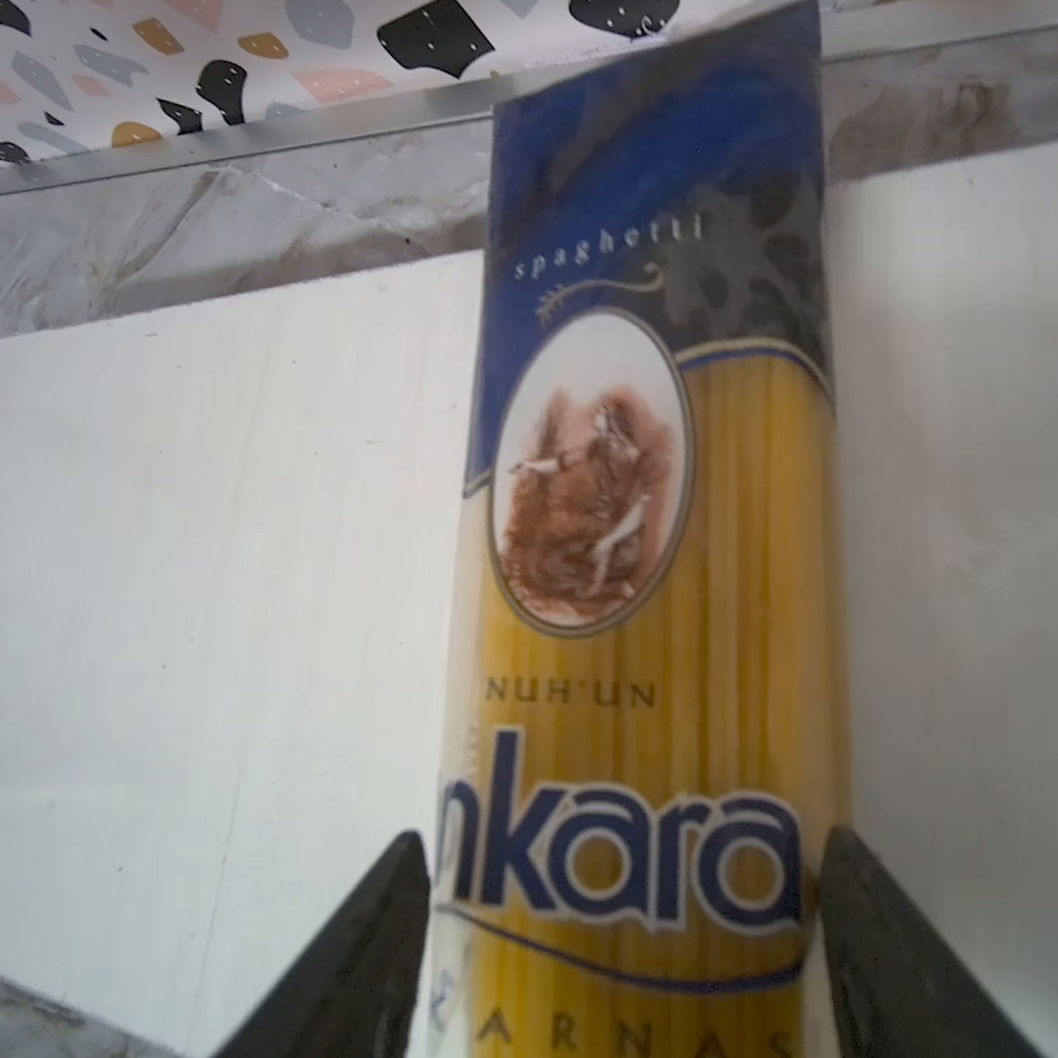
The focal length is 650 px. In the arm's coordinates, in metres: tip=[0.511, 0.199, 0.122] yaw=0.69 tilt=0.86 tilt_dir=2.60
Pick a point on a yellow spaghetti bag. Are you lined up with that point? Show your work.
Yellow spaghetti bag: at (648, 729)
Spot straight below the gripper: (627, 865)
Error right in the picture ≈ 0.005 m
Error up in the picture ≈ 0.018 m
Picture right, in the arm's axes = (cos(yaw), sin(yaw)) = (cos(0.69), sin(0.69)) = (0.771, 0.637)
Picture up, in the arm's axes = (-sin(yaw), cos(yaw)) = (-0.637, 0.771)
Move = error right × picture right + error up × picture up = 0.005 × (0.771, 0.637) + 0.018 × (-0.637, 0.771) = (-0.008, 0.017) m
New position = tip + move = (0.511, 0.199) + (-0.008, 0.017) = (0.503, 0.216) m
Distance to move = √((-0.008)² + 0.017²) = 0.019 m
Lined up (within 0.02 m)? 0.019 < 0.02, so yes
